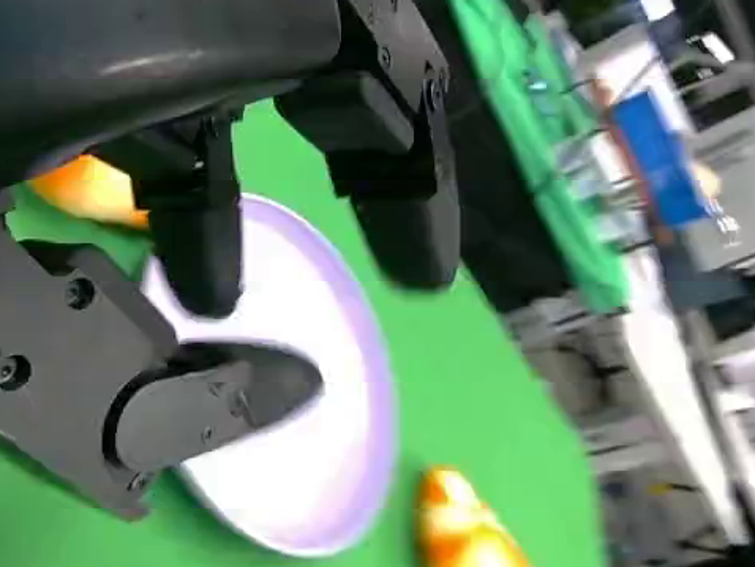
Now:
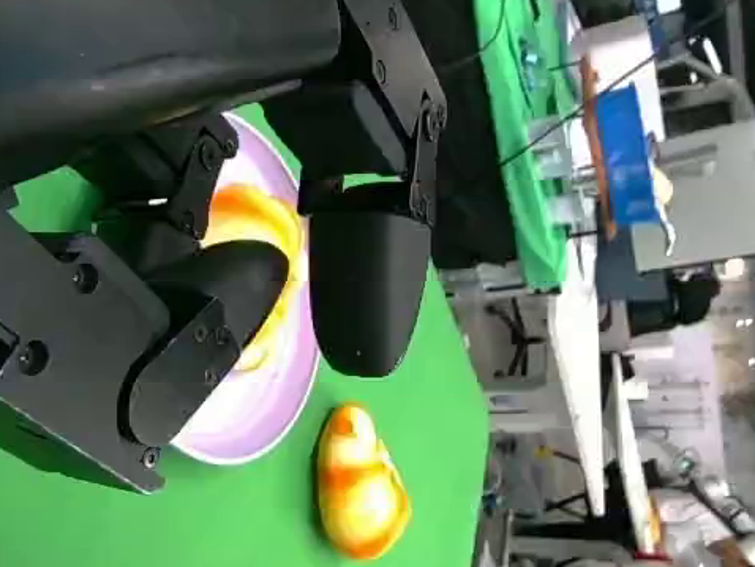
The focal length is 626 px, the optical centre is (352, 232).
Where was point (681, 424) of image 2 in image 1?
out of view
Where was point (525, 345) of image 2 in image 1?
[607, 376]
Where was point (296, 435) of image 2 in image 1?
[390, 517]
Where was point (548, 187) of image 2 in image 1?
[587, 206]
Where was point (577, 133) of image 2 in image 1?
[602, 148]
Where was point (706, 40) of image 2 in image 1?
[710, 34]
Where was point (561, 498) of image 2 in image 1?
[690, 534]
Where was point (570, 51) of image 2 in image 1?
[575, 72]
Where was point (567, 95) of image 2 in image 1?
[583, 114]
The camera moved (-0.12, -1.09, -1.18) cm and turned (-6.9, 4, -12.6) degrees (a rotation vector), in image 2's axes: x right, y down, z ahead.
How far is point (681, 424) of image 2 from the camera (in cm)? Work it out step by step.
In image 1: out of view, so can't triangulate
Depth by eye ≈ 382.4 cm
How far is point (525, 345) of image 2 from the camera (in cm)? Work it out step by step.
In image 1: (607, 376)
Lens distortion: small
Without the rotation = (607, 376) rotated by (6.9, -4, 12.6) degrees = (525, 341)
Shift in y = 341 − 345 = -4 px, too small to triangulate
Depth by eye ≈ 335.3 cm
